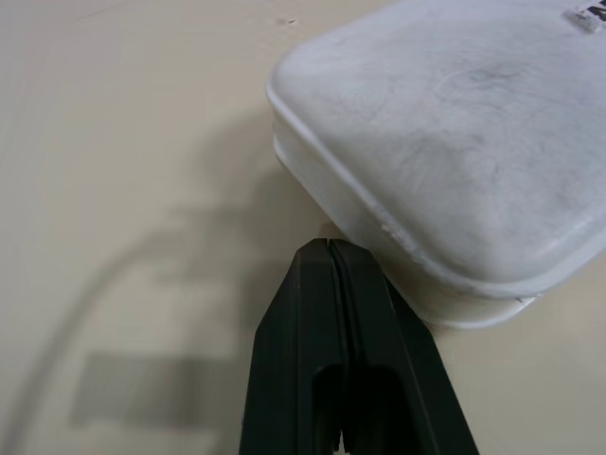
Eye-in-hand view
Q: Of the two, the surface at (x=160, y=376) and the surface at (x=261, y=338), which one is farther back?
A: the surface at (x=160, y=376)
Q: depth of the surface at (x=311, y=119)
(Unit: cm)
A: approx. 8.3 centimeters
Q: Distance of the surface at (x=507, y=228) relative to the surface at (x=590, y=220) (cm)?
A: approx. 1.7 centimeters
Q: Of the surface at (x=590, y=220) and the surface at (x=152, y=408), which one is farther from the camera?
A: the surface at (x=152, y=408)
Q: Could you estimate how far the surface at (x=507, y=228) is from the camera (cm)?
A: approx. 6.6 centimeters
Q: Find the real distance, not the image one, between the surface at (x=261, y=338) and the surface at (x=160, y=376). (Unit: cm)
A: approx. 5.1 centimeters
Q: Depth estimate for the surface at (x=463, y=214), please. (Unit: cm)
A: approx. 6.7 centimeters
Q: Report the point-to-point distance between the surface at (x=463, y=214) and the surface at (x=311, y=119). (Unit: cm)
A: approx. 3.8 centimeters
